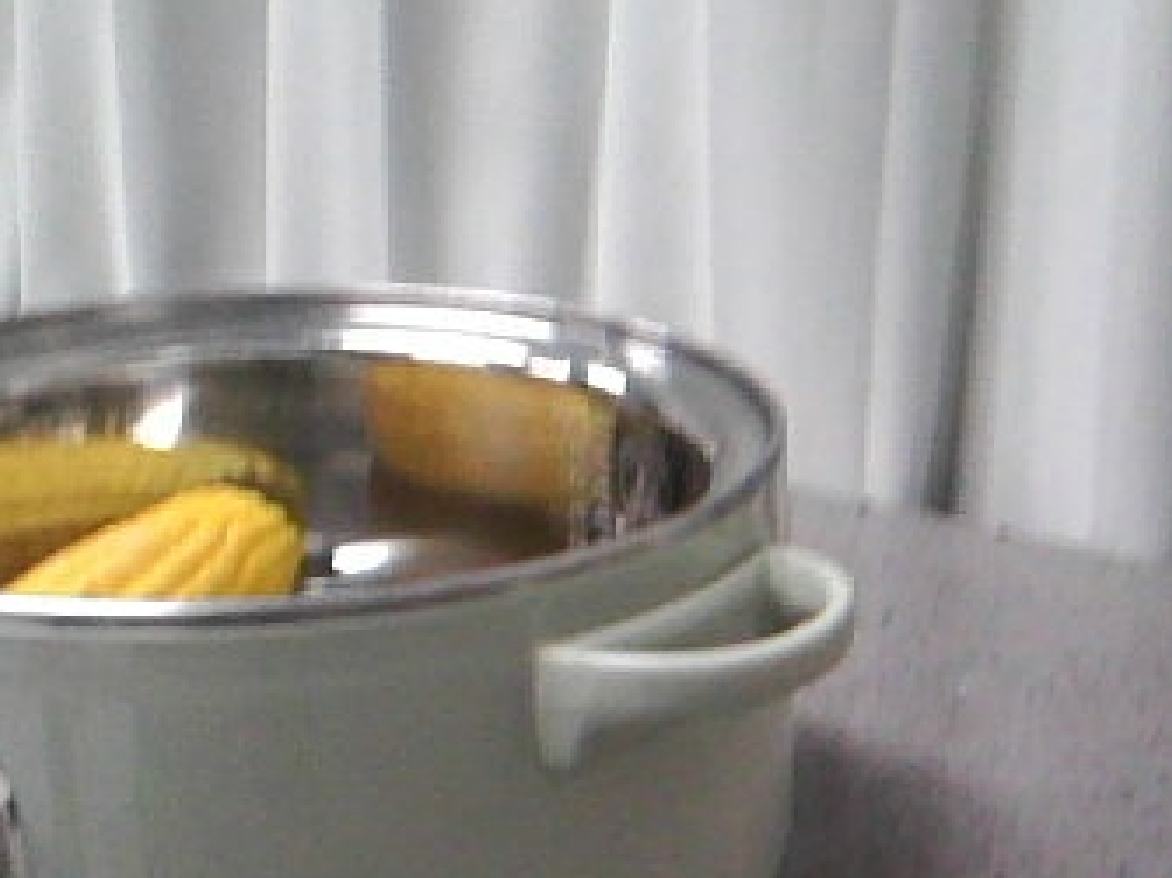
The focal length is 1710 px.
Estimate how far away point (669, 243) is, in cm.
78.3
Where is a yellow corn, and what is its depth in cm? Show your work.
Location: (526, 442)
Opposite edges: (475, 496), (500, 373)
Apparent span = √((500 − 475)² + (496 − 373)²) = 126 px
Actual span ≈ 3.7 cm
Distance = focal length × actual span / apparent span = 1710 × 3.7 / 126 = 50.2 cm
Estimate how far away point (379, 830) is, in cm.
31.4
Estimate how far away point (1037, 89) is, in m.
0.680
